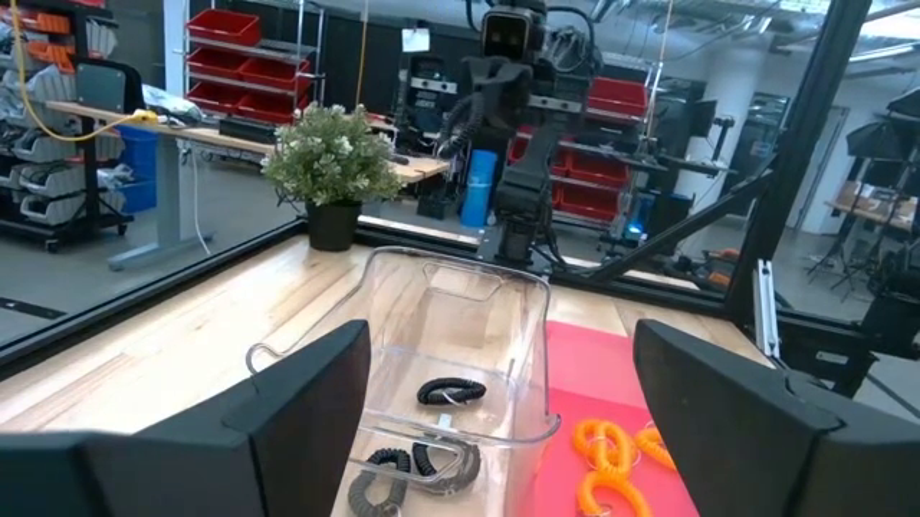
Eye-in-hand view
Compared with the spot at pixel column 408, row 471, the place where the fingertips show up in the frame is higher.
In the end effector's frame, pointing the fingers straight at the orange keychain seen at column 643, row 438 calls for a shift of 14.6 centimeters right and 22.8 centimeters down.
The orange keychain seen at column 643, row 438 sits 35.7 centimeters from the gripper's fingertips.
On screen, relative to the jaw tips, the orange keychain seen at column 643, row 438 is lower.
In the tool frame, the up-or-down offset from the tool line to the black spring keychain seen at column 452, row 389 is 20.2 centimeters down.
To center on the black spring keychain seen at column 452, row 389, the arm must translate left.
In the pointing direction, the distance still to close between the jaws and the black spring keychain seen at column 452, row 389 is 26.9 centimeters.
